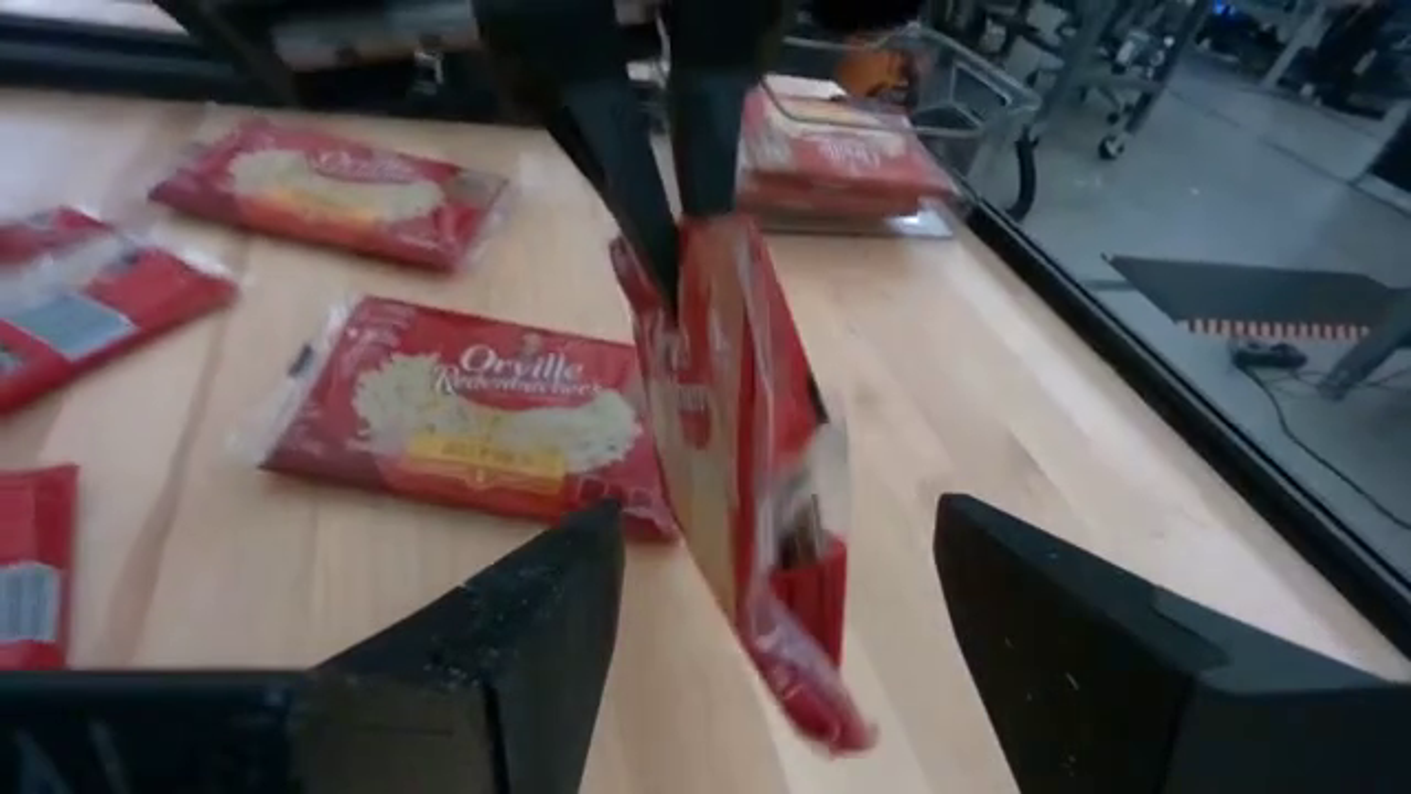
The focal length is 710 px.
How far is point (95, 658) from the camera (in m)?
0.208
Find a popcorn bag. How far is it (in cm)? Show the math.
Pixel: (281, 179)
Endpoints: (187, 159), (493, 227)
Apparent size = √((493 - 187)² + (227 - 159)²) = 313 px
Real size ≈ 16.7 cm
Distance from the camera = focal length · real size / apparent size = 710 · 16.7 / 313 = 37.9 cm
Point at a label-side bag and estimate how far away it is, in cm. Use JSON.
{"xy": [453, 409], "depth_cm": 29.2}
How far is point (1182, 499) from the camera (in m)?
0.364
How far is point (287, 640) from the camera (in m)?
0.222
